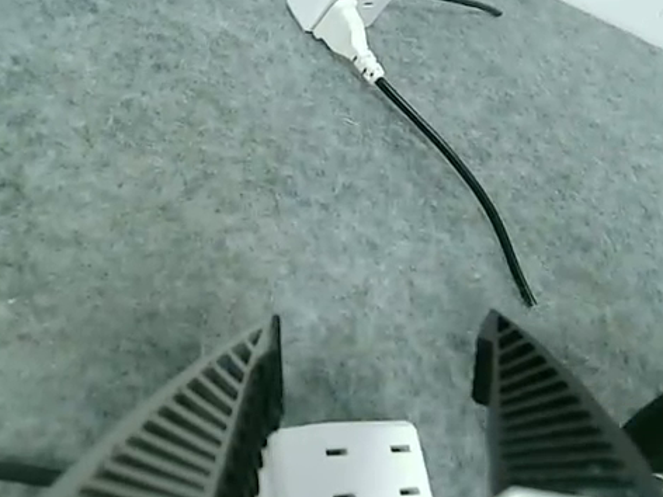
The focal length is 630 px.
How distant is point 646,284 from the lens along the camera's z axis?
341 millimetres

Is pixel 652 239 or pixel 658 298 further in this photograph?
pixel 652 239

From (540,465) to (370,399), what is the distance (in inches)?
4.98

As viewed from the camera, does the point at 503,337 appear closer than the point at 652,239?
Yes

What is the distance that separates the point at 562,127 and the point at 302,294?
0.786ft

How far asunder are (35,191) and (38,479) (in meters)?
0.08

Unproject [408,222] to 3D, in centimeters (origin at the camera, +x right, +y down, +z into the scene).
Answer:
(3.3, -1.1, 26.8)

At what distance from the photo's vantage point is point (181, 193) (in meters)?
0.22

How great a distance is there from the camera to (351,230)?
0.815ft

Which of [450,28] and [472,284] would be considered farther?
[450,28]

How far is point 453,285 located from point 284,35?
0.451ft

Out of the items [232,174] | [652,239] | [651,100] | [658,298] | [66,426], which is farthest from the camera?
[651,100]

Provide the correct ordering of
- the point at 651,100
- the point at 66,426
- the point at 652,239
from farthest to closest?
1. the point at 651,100
2. the point at 652,239
3. the point at 66,426

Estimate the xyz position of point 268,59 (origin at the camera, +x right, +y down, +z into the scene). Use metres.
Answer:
(-0.027, -0.083, 0.276)

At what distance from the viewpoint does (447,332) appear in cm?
24.8

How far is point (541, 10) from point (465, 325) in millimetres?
309

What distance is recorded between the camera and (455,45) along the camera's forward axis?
368 mm

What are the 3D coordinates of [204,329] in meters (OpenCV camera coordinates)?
(-0.039, 0.025, 0.195)

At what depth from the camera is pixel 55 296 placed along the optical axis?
178mm

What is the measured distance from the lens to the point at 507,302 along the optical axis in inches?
10.81

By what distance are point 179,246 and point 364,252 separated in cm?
7.4

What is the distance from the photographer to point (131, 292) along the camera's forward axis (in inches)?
7.46

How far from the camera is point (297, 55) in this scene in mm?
287
